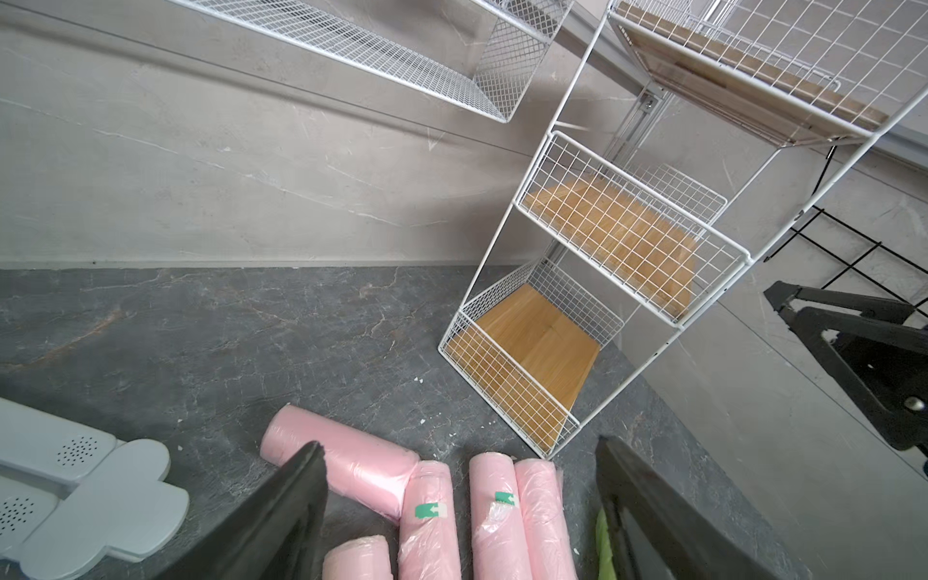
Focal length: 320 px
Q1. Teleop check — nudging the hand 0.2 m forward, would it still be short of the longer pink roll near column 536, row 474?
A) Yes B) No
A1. B

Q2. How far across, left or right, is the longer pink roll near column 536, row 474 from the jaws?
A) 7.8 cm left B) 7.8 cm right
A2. B

